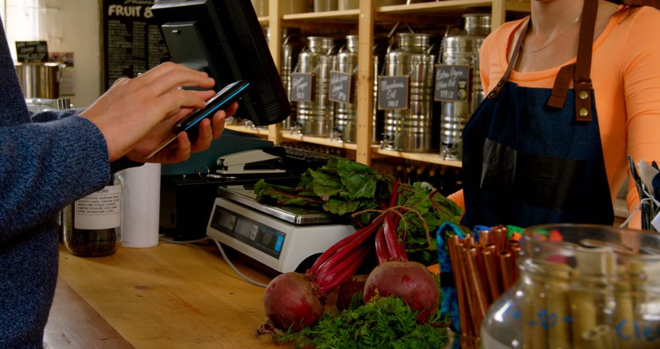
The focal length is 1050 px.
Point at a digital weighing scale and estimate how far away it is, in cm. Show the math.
Location: (272, 229)
Opposite edges: (211, 215), (352, 233)
Size in the image = sqrt((352 - 211)^2 + (233 - 215)^2) = 142 px
Actual size: about 21.5 cm
Depth = focal length * actual size / size in the image = 1050 * 21.5 / 142 = 159.0 cm
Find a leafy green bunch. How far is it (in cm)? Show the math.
Location: (373, 197)
Opposite edges: (256, 183), (467, 231)
Size in the image = sqrt((467 - 256)^2 + (231 - 183)^2) = 216 px
Actual size: about 32.3 cm
Depth = focal length * actual size / size in the image = 1050 * 32.3 / 216 = 157.0 cm
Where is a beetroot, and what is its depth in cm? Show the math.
Location: (405, 286)
Opposite edges: (370, 273), (438, 299)
Size in the image = sqrt((438 - 370)^2 + (299 - 273)^2) = 73 px
Actual size: about 9.1 cm
Depth = focal length * actual size / size in the image = 1050 * 9.1 / 73 = 130.9 cm
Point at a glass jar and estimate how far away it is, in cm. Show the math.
Location: (95, 221)
Opposite edges: (76, 255), (121, 174)
Size in the image = sqrt((121 - 76)^2 + (255 - 174)^2) = 93 px
Actual size: about 14.7 cm
Depth = focal length * actual size / size in the image = 1050 * 14.7 / 93 = 166.0 cm
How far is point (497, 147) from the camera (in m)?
1.88
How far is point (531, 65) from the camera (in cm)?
189.2
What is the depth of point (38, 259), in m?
1.20
